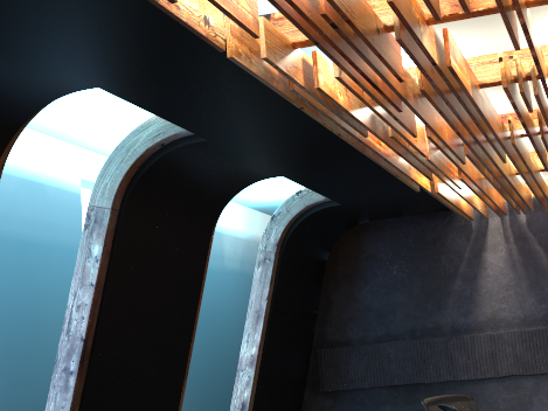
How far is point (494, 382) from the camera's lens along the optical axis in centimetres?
1073

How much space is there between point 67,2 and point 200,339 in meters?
7.13

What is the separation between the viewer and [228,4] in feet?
13.5

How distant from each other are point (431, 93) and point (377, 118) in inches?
35.1

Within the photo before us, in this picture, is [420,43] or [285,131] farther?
[285,131]

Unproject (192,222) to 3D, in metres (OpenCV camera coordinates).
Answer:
(-0.63, 0.12, 7.98)

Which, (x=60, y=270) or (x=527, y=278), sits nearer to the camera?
(x=60, y=270)

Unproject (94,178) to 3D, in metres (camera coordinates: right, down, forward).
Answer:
(-1.59, -0.25, 9.17)

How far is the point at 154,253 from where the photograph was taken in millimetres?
7491

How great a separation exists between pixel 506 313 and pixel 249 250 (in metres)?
3.41

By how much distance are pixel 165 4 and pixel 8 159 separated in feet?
13.9

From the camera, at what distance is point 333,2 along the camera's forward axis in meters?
4.06

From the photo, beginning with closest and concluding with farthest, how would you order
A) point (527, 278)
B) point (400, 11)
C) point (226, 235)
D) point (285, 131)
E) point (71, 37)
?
point (400, 11) < point (71, 37) < point (285, 131) < point (527, 278) < point (226, 235)

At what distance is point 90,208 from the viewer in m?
6.91

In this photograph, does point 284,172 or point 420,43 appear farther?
point 284,172

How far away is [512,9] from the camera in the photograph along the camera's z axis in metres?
4.74

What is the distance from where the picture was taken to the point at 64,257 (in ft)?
28.1

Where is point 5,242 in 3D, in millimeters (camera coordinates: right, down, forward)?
(-1990, 262, 7768)

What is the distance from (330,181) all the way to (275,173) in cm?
71

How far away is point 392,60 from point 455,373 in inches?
253

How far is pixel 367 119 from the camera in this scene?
6275 millimetres

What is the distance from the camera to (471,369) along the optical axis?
1079cm

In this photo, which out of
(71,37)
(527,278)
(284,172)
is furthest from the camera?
(527,278)
